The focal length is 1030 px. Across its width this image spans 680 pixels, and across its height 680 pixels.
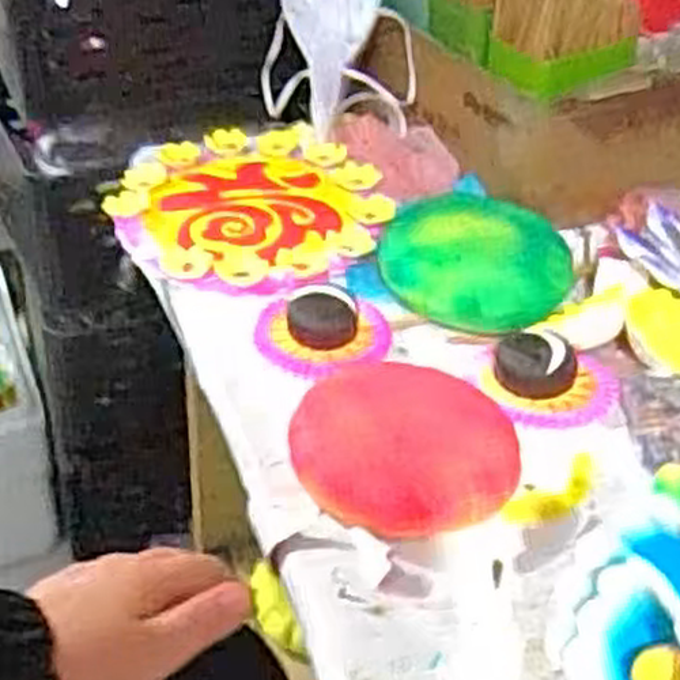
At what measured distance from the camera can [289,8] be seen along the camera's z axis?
74.5cm

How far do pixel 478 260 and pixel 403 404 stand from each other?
12.9 cm

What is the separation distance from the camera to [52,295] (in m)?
0.902

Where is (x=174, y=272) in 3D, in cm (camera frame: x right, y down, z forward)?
(-10.6, -4.3, 65.7)

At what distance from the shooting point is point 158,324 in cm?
91.8

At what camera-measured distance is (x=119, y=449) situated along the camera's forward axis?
99.9 cm

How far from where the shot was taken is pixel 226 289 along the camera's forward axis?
65.1 cm

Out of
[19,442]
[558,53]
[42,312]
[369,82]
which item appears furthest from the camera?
[19,442]

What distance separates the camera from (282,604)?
87.5cm

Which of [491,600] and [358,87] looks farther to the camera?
[358,87]

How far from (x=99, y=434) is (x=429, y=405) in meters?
0.524

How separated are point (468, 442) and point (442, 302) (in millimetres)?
122

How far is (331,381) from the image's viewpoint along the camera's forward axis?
1.878 feet

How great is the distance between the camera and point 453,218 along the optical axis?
0.663 metres

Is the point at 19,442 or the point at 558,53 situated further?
the point at 19,442

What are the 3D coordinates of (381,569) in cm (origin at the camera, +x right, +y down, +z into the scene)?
(1.7, 10.0, 47.8)

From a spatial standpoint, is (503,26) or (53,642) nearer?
(53,642)

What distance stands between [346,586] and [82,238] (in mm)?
470

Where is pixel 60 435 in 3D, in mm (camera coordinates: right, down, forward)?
(-269, 91, 990)

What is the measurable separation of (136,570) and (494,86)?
0.409m

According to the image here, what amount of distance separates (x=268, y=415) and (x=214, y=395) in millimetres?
39

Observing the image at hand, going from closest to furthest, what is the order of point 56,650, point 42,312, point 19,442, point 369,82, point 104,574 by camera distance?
point 56,650 → point 104,574 → point 369,82 → point 42,312 → point 19,442

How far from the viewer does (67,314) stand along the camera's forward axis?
0.915 meters
